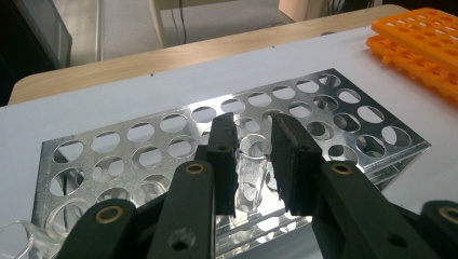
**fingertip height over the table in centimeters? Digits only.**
10.8

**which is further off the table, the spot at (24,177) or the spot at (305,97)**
spot at (305,97)

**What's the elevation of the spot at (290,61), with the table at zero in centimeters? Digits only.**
0.0

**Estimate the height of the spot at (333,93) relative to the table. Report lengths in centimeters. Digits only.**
7.4

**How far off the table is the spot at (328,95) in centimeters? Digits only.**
7.4

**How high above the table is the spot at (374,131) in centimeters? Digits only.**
7.4

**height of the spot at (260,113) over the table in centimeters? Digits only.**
7.4

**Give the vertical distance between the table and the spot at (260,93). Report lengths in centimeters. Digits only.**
7.3

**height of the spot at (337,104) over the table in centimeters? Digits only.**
7.4

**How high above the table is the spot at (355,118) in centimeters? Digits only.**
7.4

